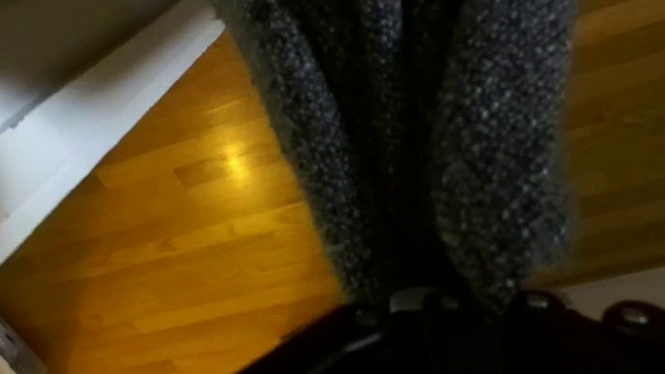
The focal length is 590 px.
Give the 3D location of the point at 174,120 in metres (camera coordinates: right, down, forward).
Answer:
(-0.350, -0.146, 1.337)

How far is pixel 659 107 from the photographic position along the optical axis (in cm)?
119.8

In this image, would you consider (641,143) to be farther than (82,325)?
No

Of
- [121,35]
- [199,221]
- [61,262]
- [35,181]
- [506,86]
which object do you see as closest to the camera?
[506,86]

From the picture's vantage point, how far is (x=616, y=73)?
116.9cm

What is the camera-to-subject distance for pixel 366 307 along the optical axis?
0.121m

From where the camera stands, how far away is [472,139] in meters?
0.123

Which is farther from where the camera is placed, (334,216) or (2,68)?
(2,68)

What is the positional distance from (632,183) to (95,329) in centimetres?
149.6

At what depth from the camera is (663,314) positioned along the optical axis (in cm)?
11.8

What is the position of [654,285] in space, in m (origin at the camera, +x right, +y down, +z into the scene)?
(0.762, 0.233, 1.366)

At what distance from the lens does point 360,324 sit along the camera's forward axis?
4.57 inches

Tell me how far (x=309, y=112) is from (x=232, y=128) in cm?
121.8

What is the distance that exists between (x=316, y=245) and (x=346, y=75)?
1.352m

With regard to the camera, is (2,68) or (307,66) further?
(2,68)

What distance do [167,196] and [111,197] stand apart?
14.4 centimetres

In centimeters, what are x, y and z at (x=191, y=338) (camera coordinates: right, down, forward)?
(-40.5, 43.8, 171.9)

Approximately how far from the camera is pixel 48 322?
1772 millimetres

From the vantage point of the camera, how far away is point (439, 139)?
0.414ft

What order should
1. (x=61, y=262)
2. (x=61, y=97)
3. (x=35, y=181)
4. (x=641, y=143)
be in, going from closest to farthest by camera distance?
(x=35, y=181), (x=61, y=97), (x=641, y=143), (x=61, y=262)

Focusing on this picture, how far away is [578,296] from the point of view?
4.670 feet

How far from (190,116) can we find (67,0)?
0.563m

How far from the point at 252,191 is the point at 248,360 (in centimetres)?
60.3
